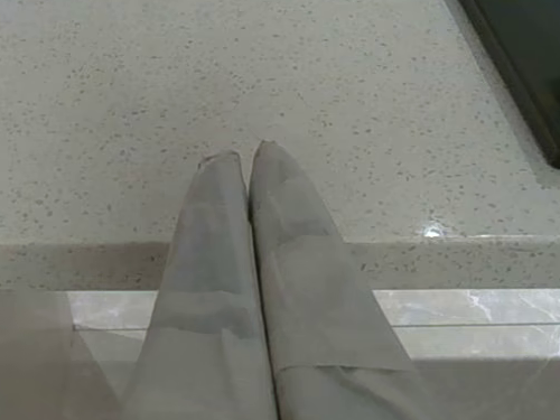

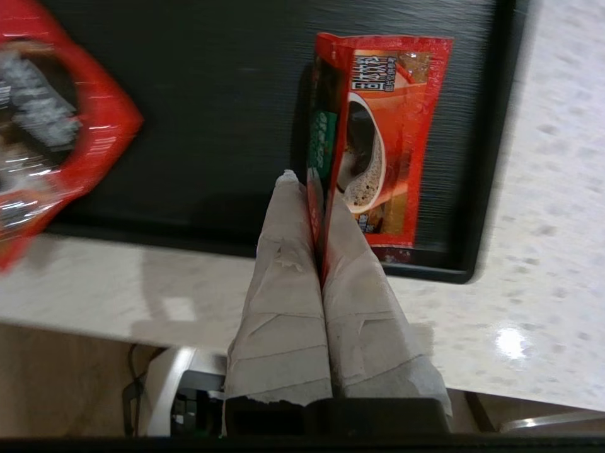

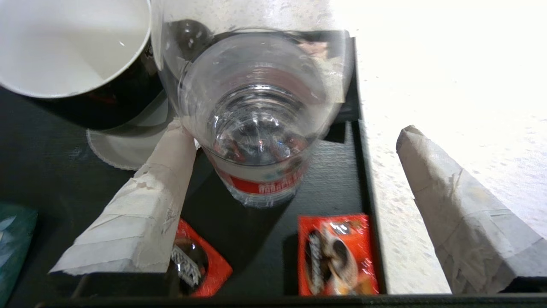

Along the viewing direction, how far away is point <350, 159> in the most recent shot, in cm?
23.0
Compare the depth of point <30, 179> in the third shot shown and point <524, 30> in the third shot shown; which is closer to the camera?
point <30, 179> in the third shot shown
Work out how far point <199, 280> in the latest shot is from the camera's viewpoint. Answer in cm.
19.6
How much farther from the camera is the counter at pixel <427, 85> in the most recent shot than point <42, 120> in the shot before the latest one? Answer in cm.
12.4
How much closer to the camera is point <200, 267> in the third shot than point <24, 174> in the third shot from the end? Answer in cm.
18.3
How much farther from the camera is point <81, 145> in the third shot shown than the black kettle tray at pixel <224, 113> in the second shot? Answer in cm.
9.8
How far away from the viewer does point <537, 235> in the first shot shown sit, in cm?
38.8
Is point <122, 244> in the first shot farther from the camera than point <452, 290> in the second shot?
Yes
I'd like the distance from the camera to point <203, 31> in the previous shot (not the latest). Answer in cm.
12.5
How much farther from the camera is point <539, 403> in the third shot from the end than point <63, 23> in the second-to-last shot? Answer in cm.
113.6
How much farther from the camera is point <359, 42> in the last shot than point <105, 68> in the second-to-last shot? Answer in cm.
13.8
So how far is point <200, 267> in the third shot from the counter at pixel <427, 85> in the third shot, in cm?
25.2
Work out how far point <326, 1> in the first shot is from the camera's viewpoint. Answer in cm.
55.7
